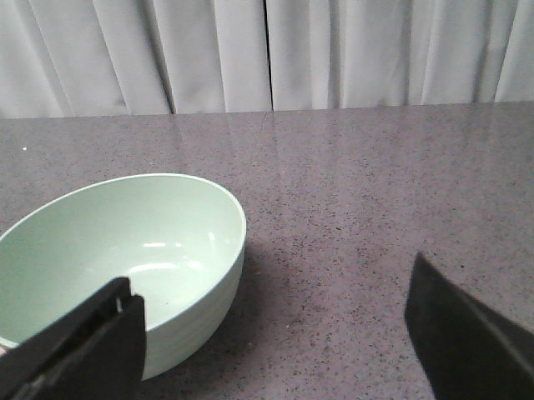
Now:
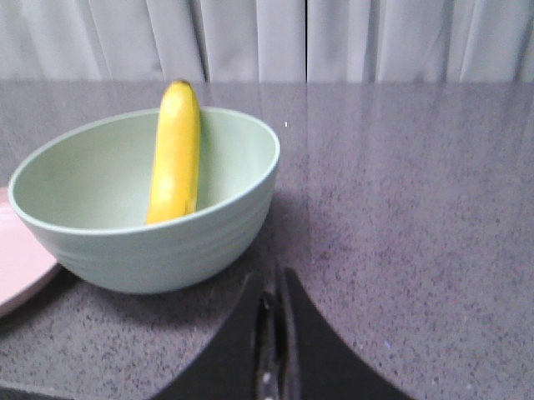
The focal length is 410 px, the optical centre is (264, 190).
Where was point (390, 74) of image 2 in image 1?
[354, 101]
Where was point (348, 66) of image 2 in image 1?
[312, 94]
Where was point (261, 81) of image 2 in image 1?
[228, 112]
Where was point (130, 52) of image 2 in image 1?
[92, 88]
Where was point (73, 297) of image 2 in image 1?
hidden
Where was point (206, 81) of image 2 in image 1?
[172, 114]
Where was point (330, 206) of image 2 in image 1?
[302, 258]
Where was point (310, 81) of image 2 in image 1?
[277, 110]
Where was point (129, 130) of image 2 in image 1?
[93, 200]
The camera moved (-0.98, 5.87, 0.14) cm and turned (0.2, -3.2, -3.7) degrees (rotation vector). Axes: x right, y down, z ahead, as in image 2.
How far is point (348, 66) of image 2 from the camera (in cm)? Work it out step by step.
Match in image 1: (312, 94)
Lens distortion: small
With the camera's turn undone = (312, 94) rotated by (-0.2, 3.2, 3.7) degrees = (341, 99)
Shift in y = 99 − 66 = 33 px
Pixels from centre = 99 − 190 = -91 px
Depth = (focal length × move down − pixels from centre × move ahead) / shift = (410 × 5.87 − (-91) × 0.14) / 33 = (2406.7 − (-12.74)) / 33 = 2419.44 / 33 = 73.3 cm
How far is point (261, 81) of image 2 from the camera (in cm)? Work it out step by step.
Match in image 1: (228, 112)
Lens distortion: small
With the camera's turn undone = (228, 112) rotated by (-0.2, 3.2, 3.7) degrees = (256, 112)
Shift in y = 112 − 81 = 31 px
Pixels from centre = 112 − 190 = -78 px
Depth = (focal length × move down − pixels from centre × move ahead) / shift = (410 × 5.87 − (-78) × 0.14) / 31 = (2406.7 − (-10.92)) / 31 = 2417.62 / 31 = 78.0 cm
